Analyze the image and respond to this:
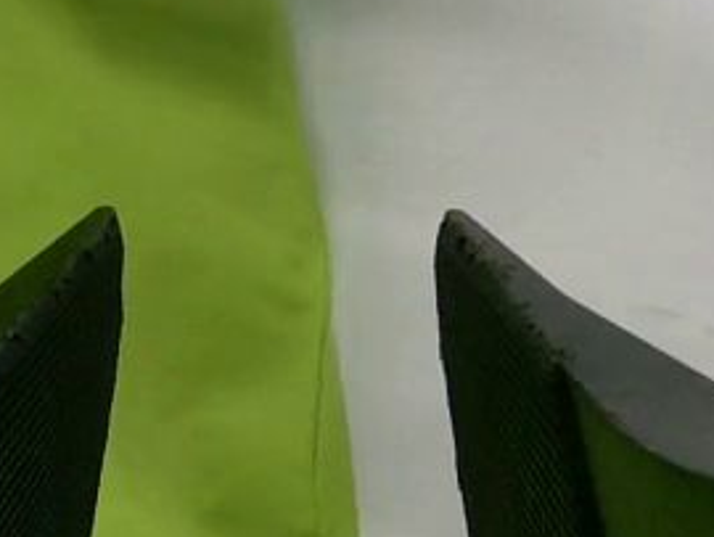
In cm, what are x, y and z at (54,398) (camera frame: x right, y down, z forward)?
(-3.2, 1.3, 10.7)

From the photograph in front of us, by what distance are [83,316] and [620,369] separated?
0.062 meters

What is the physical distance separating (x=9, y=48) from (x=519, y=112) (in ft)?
0.343

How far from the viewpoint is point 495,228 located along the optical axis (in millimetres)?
227

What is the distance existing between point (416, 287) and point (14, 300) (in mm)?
138

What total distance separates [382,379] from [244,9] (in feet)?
0.330

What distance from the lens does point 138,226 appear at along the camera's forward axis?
8.91 inches

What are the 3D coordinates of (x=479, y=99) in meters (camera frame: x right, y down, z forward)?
(0.025, -0.035, 0.208)

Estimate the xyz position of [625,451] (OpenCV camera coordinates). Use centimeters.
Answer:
(1.9, 1.3, 7.7)

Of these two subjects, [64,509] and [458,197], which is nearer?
[64,509]

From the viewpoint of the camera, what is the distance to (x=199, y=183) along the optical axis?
22.0cm

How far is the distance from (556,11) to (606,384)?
0.123 metres

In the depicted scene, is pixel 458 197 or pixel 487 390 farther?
pixel 458 197

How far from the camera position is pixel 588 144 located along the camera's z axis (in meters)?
0.213

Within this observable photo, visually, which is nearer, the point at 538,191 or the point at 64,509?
the point at 64,509

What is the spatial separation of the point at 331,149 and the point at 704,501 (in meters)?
0.160

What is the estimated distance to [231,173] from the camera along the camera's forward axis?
0.218 metres

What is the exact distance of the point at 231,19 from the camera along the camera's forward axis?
19.7cm

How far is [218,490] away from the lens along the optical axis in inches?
11.00

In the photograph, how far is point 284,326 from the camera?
0.801 ft

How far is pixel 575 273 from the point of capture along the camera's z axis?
232 mm
